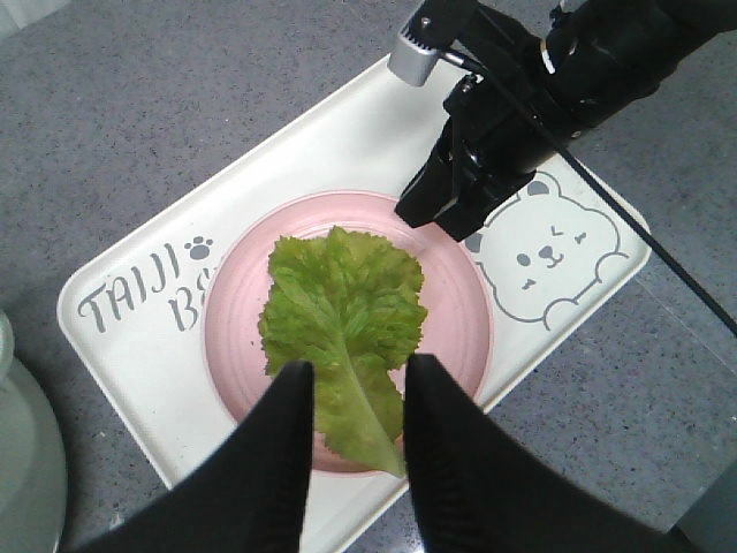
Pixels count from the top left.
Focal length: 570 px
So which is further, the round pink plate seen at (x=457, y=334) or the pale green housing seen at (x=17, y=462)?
The round pink plate
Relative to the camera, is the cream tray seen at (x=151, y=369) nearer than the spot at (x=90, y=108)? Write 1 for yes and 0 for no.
1
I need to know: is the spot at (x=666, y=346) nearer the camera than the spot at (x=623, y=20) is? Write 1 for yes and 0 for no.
0
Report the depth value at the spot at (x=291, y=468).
8.6 cm
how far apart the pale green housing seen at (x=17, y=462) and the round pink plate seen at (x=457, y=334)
28.0 cm
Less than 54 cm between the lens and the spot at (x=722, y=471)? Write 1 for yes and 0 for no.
1
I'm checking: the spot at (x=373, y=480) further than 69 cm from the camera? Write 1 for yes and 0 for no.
0
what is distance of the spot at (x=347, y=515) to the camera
36.5 cm
